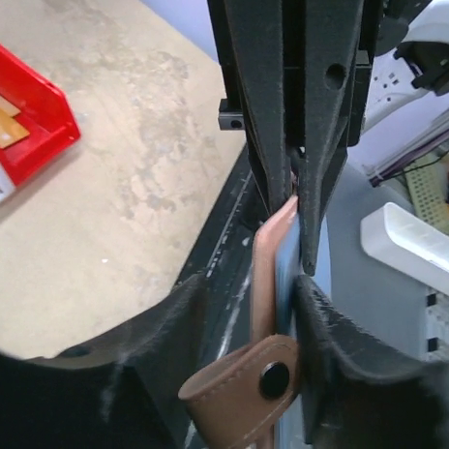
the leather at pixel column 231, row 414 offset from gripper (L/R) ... 0.1 inches to the left
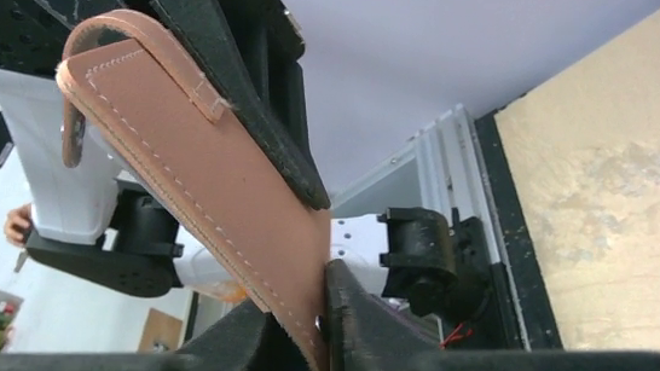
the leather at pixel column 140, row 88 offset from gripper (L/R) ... 1.4 inches to the left
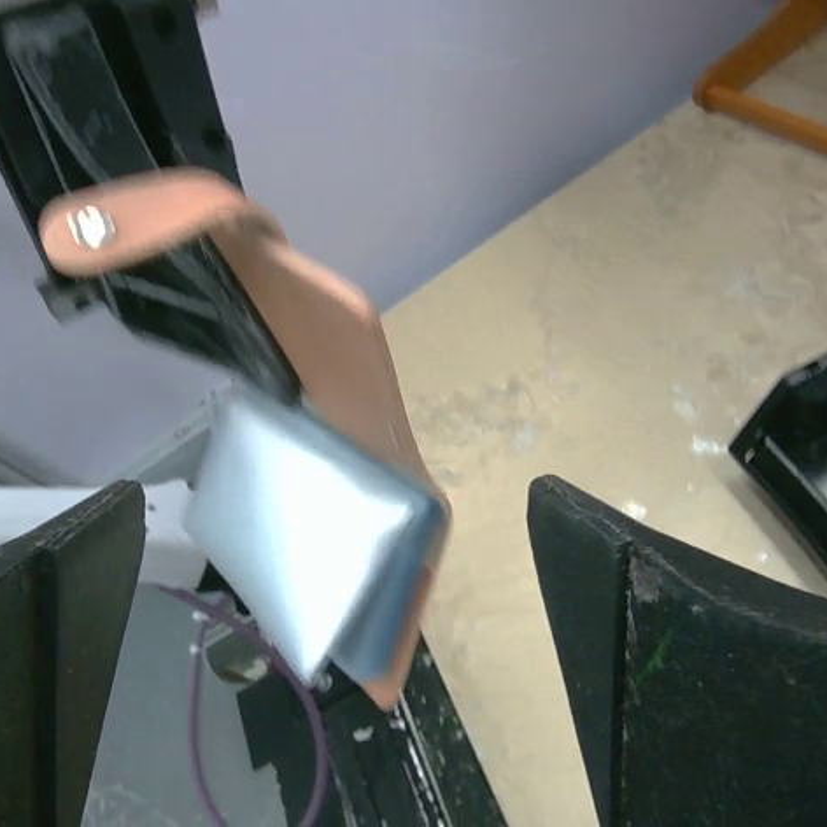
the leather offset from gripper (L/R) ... 0.1 inches to the left
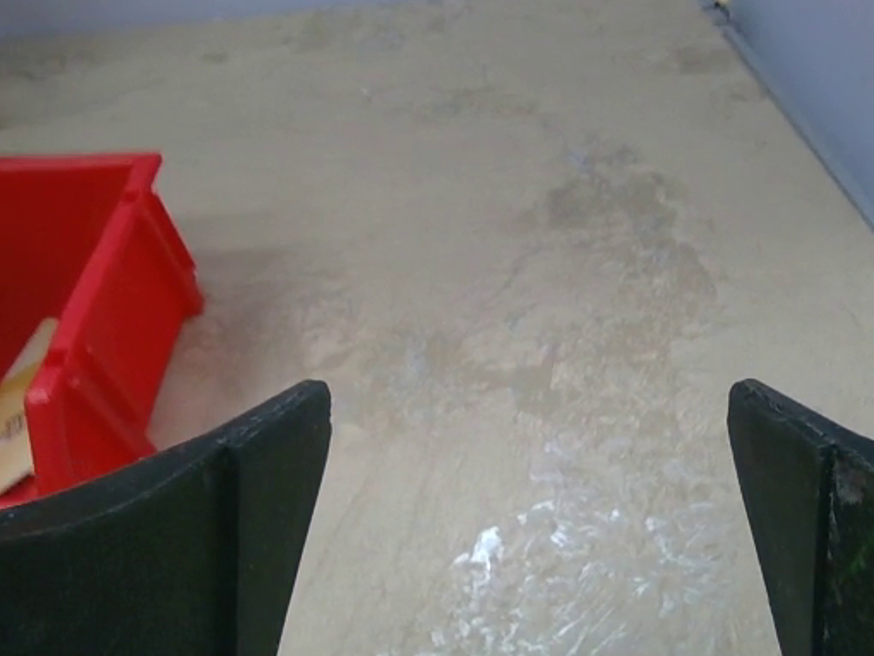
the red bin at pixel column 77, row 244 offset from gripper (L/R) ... 9.1 inches to the left
